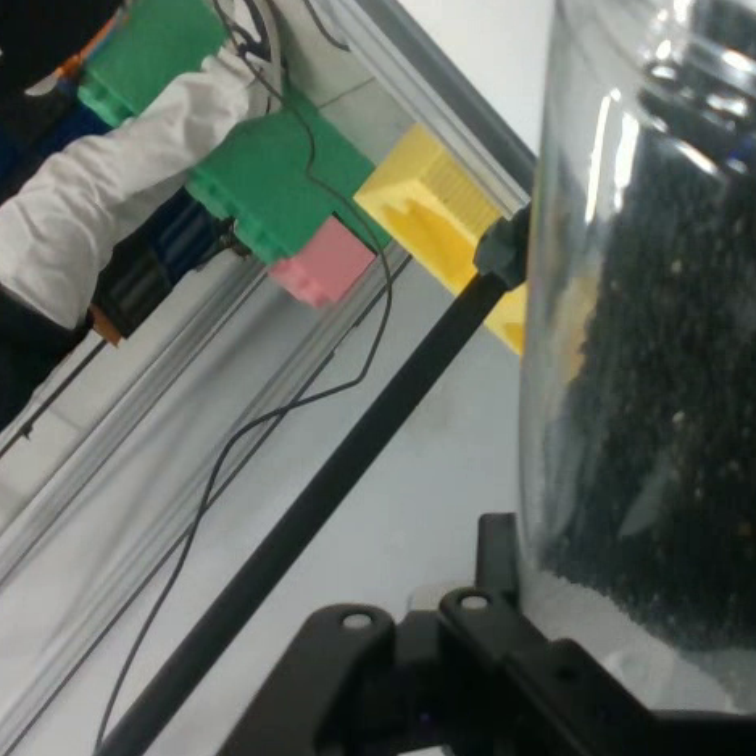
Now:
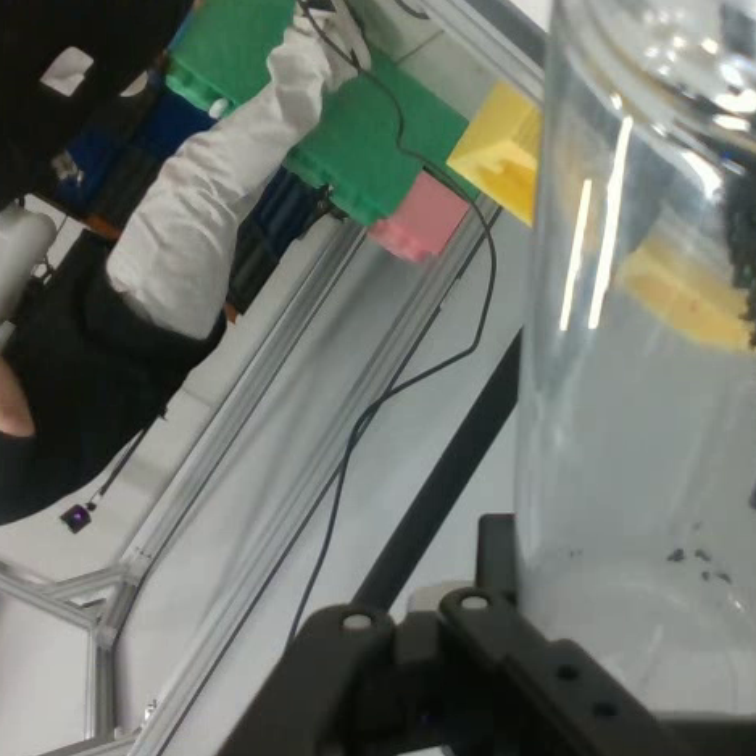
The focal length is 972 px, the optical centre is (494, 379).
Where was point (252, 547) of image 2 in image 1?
[105, 580]
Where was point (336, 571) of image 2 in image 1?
[191, 611]
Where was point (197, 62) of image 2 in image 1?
[113, 77]
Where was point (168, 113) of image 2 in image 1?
[76, 126]
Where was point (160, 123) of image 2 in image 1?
[65, 133]
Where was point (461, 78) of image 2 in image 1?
[380, 130]
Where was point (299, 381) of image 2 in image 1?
[178, 413]
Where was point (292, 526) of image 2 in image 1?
[151, 561]
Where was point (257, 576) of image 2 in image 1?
[106, 611]
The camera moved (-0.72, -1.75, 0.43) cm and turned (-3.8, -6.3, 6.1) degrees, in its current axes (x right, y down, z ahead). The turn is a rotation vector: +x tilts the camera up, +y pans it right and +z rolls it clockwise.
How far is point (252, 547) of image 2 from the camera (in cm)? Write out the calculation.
Match in image 1: (105, 580)
Lens distortion: small
Corrected for the turn = (105, 580) rotated by (3.8, 6.3, -6.1) degrees = (247, 540)
Parallax in y = 540 - 547 = -7 px, too small to triangulate
Depth ≈ 234.4 cm
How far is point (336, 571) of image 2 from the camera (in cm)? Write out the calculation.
Match in image 1: (191, 611)
Lens distortion: small
Corrected for the turn = (191, 611) rotated by (3.8, 6.3, -6.1) degrees = (330, 563)
Parallax in y = 563 - 571 = -8 px, too small to triangulate
Depth ≈ 195.3 cm
